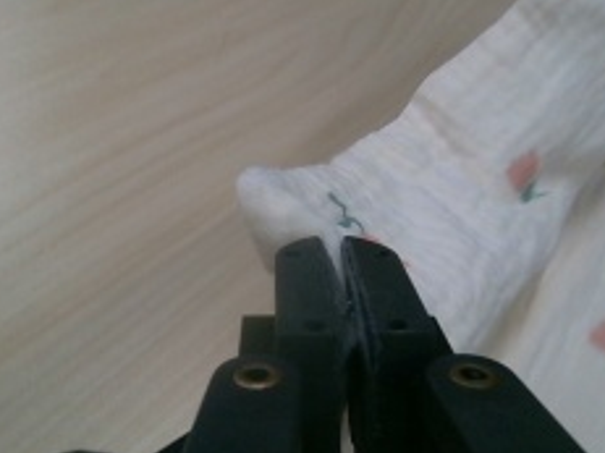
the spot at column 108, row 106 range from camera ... 0.266 metres.
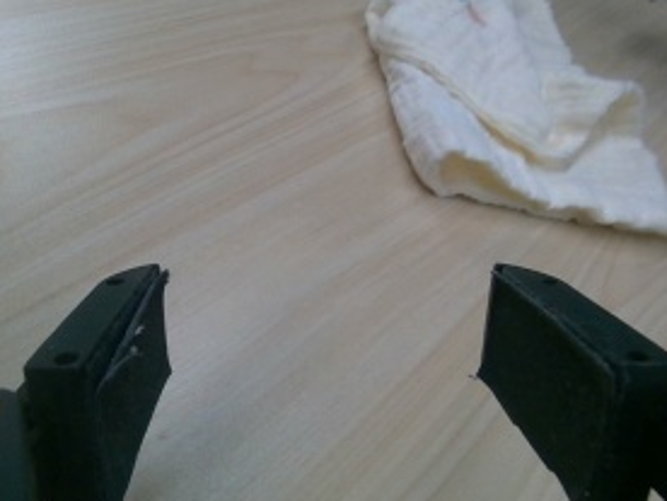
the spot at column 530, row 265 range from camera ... 0.216 metres.
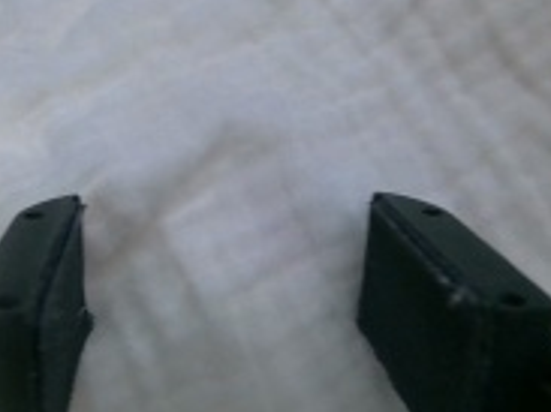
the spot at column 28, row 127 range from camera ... 0.123 metres.
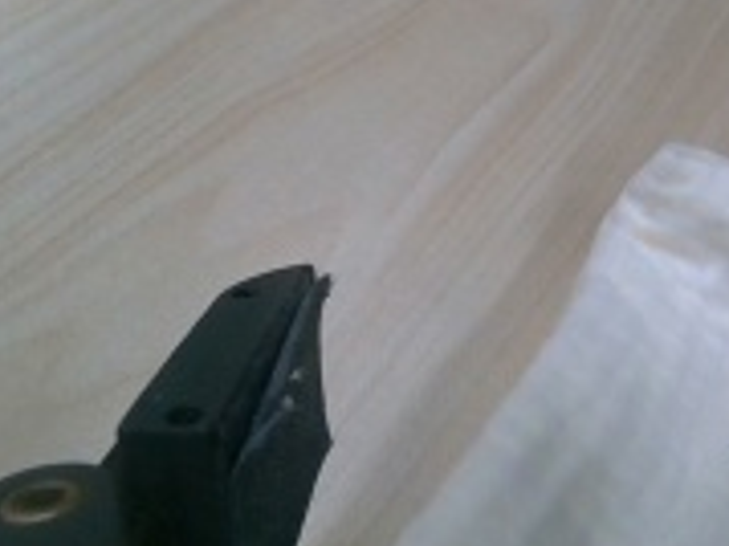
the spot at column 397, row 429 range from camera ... 0.152 metres.
